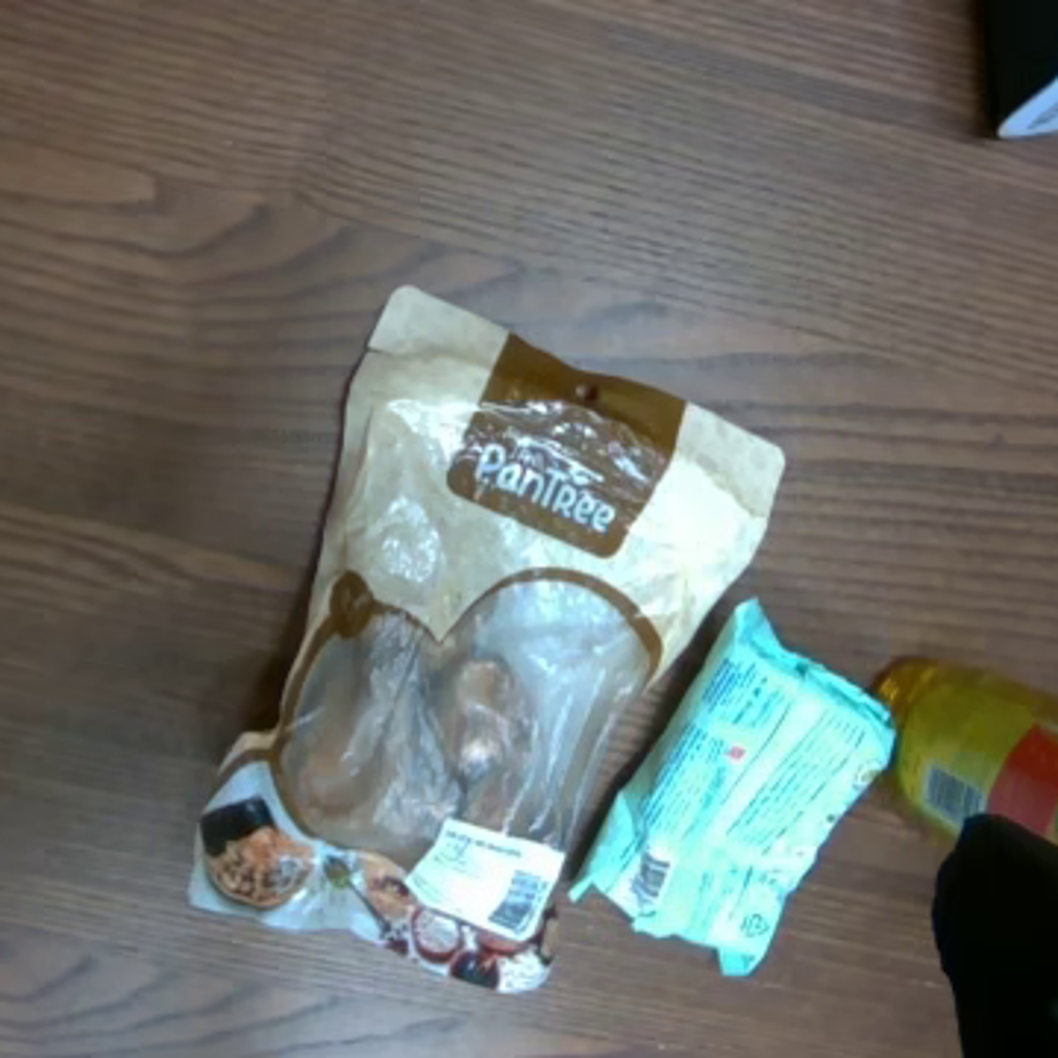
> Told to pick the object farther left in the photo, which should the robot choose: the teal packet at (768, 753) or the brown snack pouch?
The brown snack pouch.
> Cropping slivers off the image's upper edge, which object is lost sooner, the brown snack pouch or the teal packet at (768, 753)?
The brown snack pouch.
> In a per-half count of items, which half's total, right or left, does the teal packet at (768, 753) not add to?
Left.
